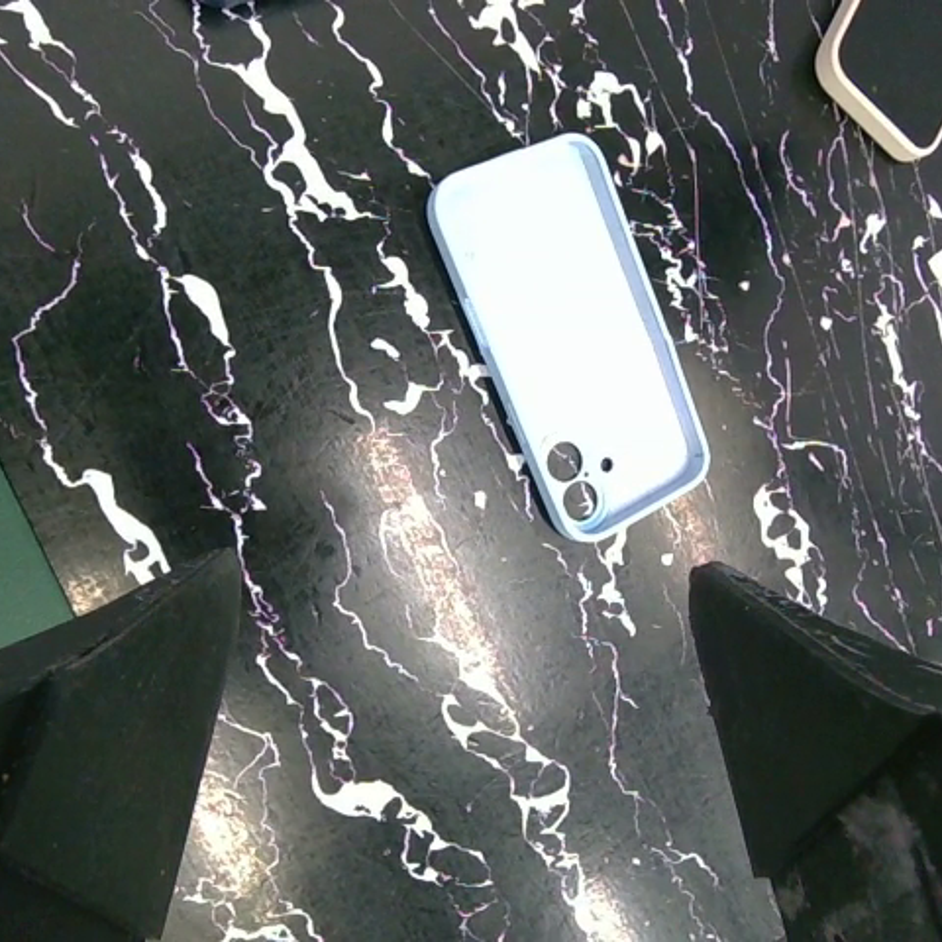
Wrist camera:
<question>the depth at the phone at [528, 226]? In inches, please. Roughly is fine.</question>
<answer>12 in</answer>
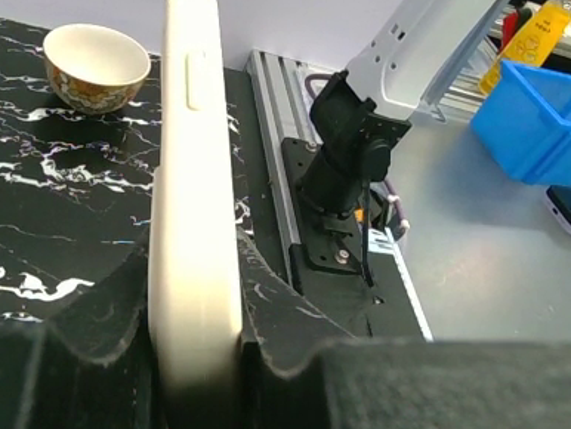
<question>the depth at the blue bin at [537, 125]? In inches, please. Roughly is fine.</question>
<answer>31 in</answer>
